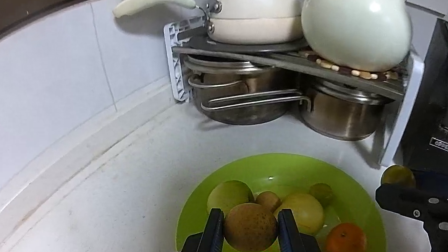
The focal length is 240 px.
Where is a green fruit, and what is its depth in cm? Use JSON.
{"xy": [226, 195], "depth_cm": 22.1}
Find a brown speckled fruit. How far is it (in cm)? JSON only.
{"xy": [249, 226], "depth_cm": 10.5}
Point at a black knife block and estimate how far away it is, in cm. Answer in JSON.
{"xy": [430, 147], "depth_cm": 26.0}
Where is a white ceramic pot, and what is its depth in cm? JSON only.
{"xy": [356, 19], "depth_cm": 20.9}
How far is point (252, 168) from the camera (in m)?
0.296
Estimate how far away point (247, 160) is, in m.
0.301
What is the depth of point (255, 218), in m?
0.107
